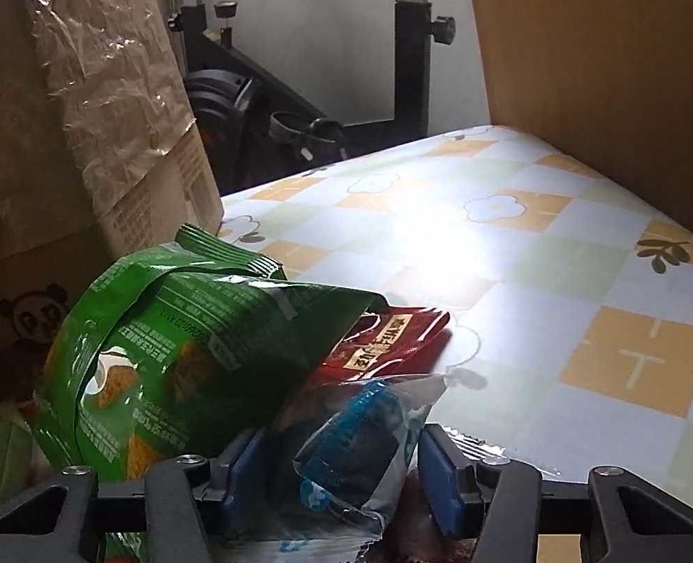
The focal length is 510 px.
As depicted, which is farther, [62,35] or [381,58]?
[381,58]

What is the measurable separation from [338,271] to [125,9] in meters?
0.208

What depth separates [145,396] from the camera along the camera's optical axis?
0.453ft

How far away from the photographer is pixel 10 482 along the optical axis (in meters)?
0.169

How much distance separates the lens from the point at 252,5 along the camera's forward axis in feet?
4.335

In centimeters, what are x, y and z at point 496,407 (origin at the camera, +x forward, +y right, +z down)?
(18.4, 5.6, 4.6)

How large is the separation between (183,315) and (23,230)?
0.388ft

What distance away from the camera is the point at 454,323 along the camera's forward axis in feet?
0.767

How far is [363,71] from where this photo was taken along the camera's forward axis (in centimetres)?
126.0

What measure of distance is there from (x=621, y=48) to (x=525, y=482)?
484mm

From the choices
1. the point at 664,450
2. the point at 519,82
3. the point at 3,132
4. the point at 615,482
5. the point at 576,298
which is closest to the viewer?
the point at 615,482

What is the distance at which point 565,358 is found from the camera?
197 mm

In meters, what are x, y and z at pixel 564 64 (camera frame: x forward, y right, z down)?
(0.460, 0.218, -0.222)

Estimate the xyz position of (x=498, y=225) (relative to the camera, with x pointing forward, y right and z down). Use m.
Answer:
(0.309, 0.093, -0.035)

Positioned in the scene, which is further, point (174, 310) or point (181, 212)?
point (181, 212)

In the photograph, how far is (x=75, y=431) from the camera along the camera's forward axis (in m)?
0.145

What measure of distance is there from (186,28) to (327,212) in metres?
1.009

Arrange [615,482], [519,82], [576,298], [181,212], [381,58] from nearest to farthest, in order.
[615,482] → [576,298] → [181,212] → [519,82] → [381,58]

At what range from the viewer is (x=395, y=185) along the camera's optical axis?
40.4 centimetres

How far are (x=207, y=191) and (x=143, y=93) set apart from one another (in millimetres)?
116

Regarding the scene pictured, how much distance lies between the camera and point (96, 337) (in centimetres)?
14.8

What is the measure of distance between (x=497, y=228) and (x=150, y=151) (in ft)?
0.685

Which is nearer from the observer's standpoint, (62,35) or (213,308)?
(213,308)
